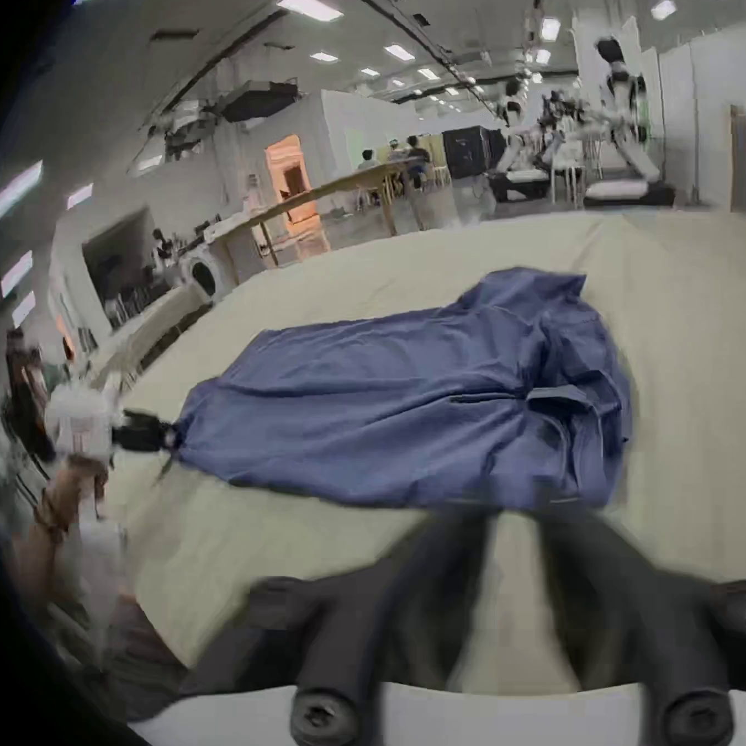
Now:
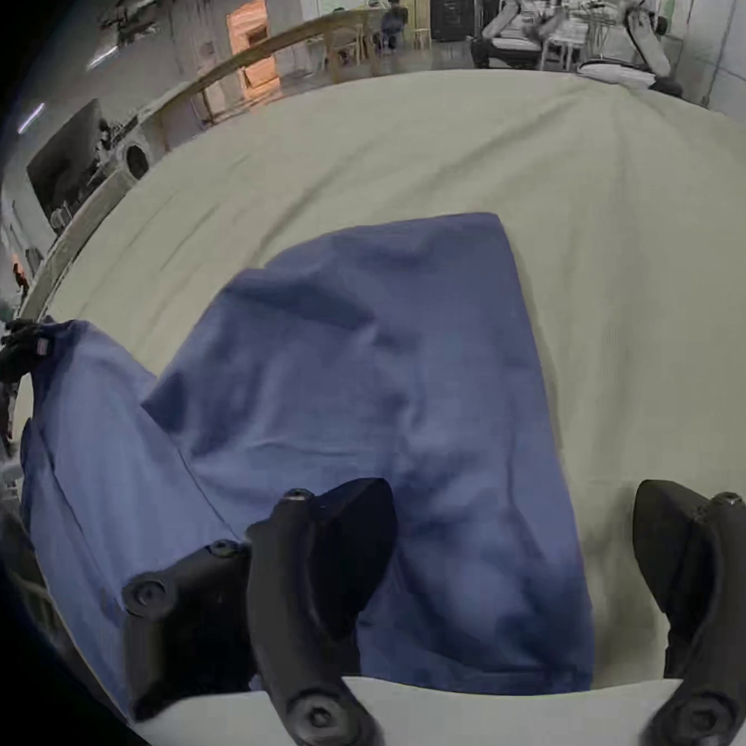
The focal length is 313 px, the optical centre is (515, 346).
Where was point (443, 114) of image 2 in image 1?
[518, 263]
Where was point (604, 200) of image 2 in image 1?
[623, 303]
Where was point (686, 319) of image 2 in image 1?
[667, 344]
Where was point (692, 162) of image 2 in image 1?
[671, 265]
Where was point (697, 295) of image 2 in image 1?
[672, 334]
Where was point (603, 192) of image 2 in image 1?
[621, 298]
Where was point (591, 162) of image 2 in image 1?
[613, 283]
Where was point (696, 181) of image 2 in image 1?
[673, 277]
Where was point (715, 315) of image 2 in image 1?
[682, 339]
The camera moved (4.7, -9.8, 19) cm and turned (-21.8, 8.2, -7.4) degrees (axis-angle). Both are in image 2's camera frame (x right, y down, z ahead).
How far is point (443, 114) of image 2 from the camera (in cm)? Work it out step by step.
Match in image 1: (518, 263)
Lens distortion: too large to triangulate
Depth by eye: about 29.4 cm
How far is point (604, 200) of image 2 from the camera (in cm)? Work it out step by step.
Match in image 1: (623, 303)
Lens distortion: too large to triangulate
Depth by eye: about 19.6 cm
